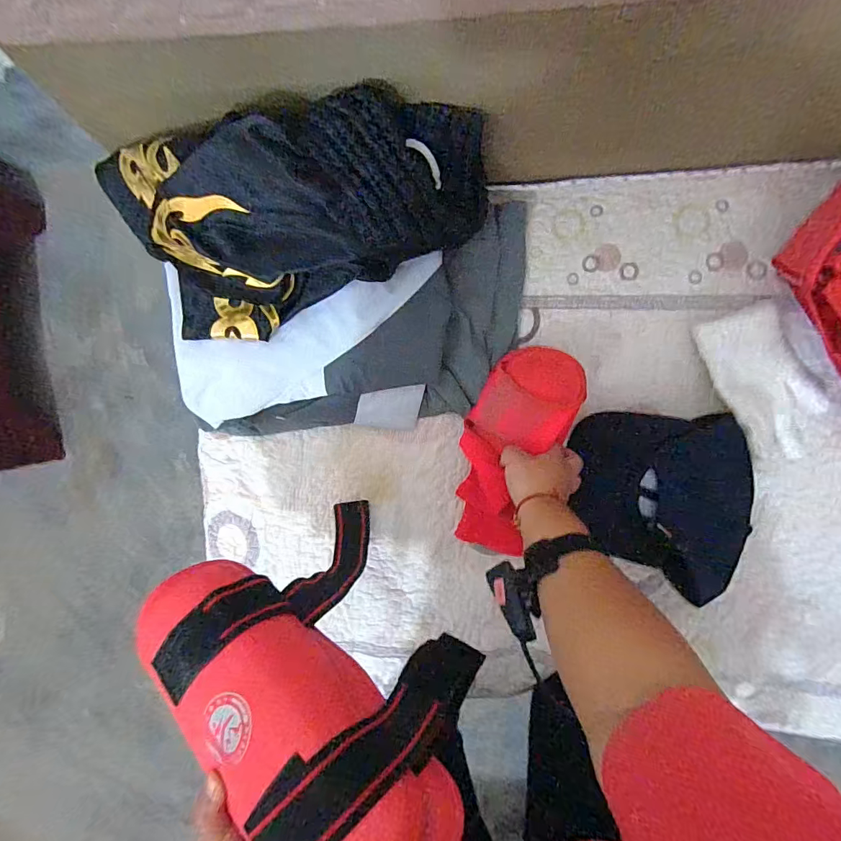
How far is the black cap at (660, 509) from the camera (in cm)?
52.1
